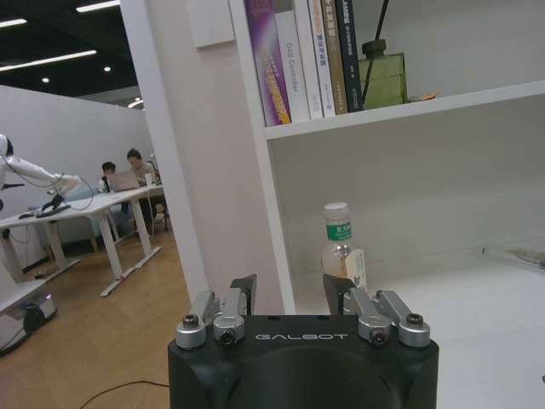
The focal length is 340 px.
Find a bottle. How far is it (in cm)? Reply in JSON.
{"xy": [335, 251], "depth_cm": 55.7}
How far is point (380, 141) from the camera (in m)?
0.733
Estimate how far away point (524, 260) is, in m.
0.661
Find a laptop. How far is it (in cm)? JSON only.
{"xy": [122, 181], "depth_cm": 422.8}
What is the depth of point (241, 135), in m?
0.744
